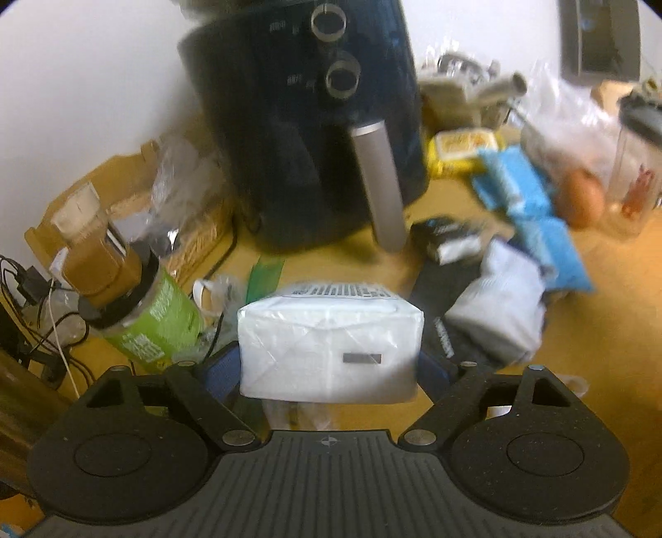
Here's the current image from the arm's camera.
viewer distance to the white tissue pack located at (331, 344) - 127 mm.
camera depth of the point at (288, 397) - 128 mm.
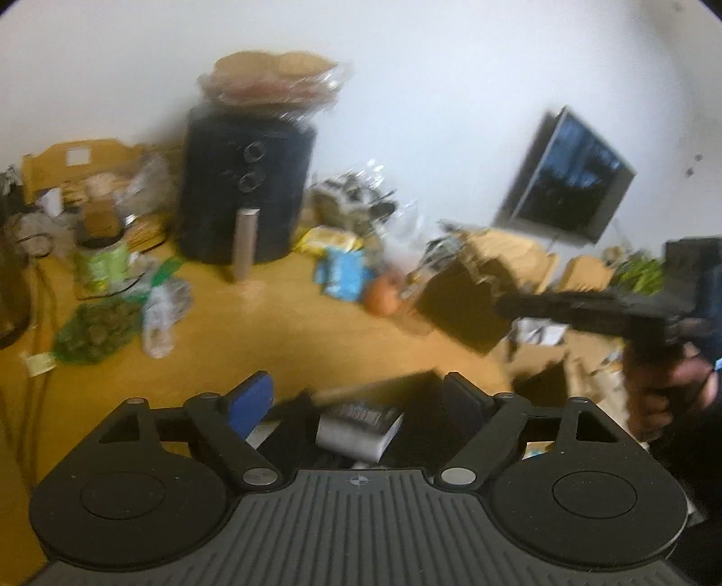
viewer distance to the point at (562, 331) - 842 mm.
camera depth of the point at (604, 211) - 1413 mm.
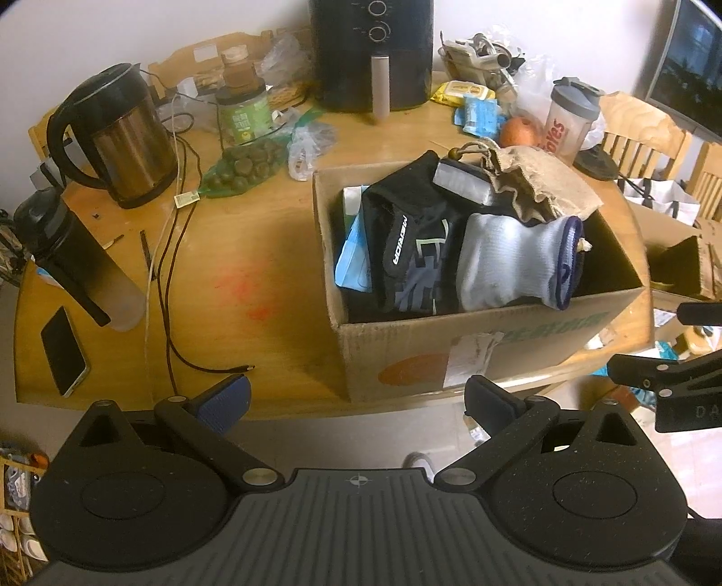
viewer distance to the point at (115, 322) - 343 mm.
camera depth of the air fryer located at (374, 50) - 473 mm.
